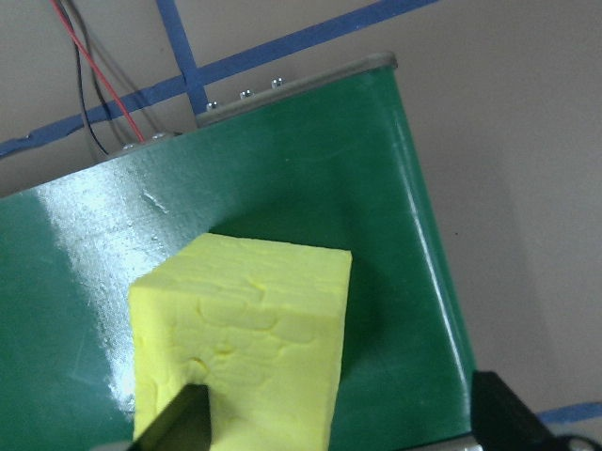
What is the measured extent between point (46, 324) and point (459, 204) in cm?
20.6

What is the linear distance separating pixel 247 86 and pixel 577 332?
220 millimetres

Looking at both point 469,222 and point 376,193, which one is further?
point 469,222

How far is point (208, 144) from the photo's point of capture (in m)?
0.169

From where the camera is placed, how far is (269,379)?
0.424ft

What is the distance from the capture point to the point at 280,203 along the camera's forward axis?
169 mm

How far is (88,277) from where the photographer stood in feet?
0.602

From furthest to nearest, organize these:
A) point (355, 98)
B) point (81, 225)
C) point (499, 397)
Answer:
point (81, 225) > point (355, 98) > point (499, 397)

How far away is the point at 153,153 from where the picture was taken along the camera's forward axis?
17.2 centimetres

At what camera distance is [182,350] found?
13.1 centimetres

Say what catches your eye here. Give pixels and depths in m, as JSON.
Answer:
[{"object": "block", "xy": [240, 343], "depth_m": 0.128}]

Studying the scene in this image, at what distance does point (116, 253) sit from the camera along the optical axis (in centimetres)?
18.0

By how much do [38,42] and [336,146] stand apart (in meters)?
0.201

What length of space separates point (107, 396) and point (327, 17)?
0.211 metres

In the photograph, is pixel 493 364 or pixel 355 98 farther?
pixel 493 364

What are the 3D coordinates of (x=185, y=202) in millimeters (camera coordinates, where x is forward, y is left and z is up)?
(173, 47, 9)

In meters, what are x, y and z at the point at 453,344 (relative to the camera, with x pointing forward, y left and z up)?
(0.168, -0.058, -0.046)

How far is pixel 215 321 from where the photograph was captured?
0.128 meters
